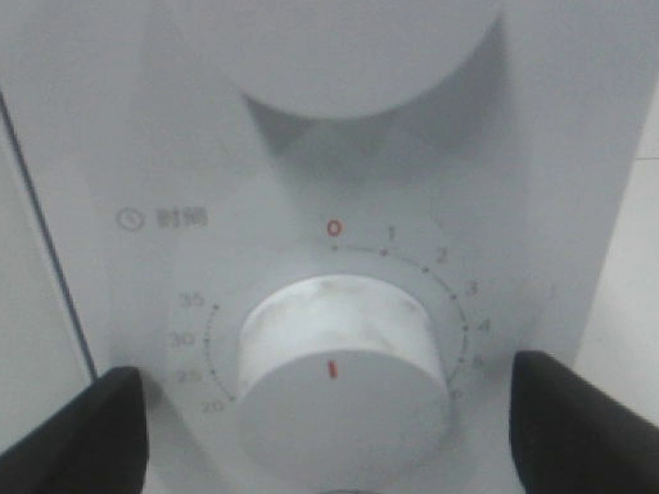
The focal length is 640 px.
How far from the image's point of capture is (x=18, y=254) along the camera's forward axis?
9.9cm

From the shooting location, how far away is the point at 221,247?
0.102 metres

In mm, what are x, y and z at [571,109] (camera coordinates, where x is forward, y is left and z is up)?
(93, -34, 20)

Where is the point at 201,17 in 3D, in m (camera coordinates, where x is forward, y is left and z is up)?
(0.066, 0.013, 0.024)

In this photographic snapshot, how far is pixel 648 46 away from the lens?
0.088 meters

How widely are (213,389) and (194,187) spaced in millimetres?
44

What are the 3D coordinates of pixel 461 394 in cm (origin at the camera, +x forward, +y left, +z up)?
(12.8, -2.6, -2.9)

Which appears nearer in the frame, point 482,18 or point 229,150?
point 482,18

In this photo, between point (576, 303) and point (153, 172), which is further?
point (576, 303)

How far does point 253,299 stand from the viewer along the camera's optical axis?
109 millimetres

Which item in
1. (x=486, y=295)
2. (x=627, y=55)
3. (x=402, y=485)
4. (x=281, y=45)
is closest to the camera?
(x=281, y=45)

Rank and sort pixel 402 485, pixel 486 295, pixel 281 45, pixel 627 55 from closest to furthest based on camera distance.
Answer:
pixel 281 45 → pixel 627 55 → pixel 486 295 → pixel 402 485

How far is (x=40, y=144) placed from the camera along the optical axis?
0.089 m

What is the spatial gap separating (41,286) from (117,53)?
42 millimetres

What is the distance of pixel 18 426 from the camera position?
123 millimetres

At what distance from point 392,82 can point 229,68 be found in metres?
0.018

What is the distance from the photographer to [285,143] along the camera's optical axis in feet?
0.300

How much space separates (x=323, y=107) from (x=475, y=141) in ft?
0.102

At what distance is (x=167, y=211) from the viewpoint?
0.097m

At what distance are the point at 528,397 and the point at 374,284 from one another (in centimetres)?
3.3

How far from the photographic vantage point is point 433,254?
4.18 inches

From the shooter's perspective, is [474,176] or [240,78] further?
[474,176]

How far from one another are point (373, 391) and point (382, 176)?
1.34 inches
